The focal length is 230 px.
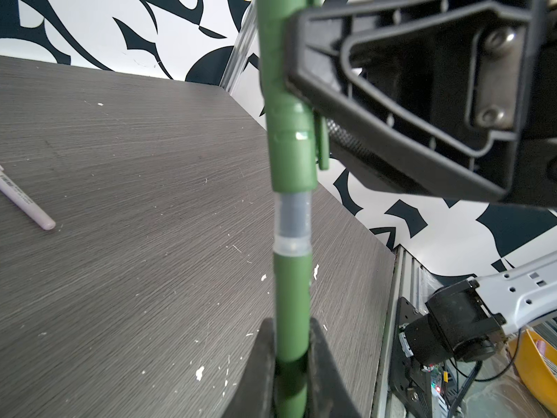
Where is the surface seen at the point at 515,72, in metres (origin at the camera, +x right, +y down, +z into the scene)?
(0.069, -0.037, 0.064)

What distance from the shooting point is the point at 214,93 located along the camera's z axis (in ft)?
2.269

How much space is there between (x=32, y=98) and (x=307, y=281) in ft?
1.589

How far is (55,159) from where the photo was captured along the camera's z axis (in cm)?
30.0

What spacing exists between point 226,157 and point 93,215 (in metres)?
0.280

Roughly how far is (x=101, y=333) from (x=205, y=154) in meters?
0.336

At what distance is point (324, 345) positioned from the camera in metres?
0.078

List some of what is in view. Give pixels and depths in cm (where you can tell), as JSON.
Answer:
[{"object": "pen", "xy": [291, 308], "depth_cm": 6.4}, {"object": "cap", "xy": [293, 159]}]

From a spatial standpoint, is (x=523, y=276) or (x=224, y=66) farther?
(x=224, y=66)

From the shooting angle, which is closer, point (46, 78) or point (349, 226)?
point (46, 78)

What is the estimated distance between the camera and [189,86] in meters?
0.634

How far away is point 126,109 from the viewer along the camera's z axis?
1.435 ft

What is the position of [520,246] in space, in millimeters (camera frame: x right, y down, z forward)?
(592, 86, 552)

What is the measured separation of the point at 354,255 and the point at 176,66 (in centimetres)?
65.0

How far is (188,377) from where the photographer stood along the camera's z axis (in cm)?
23.1

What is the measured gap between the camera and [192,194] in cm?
38.7

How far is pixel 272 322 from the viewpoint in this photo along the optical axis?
0.090 meters

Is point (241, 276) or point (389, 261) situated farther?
point (389, 261)
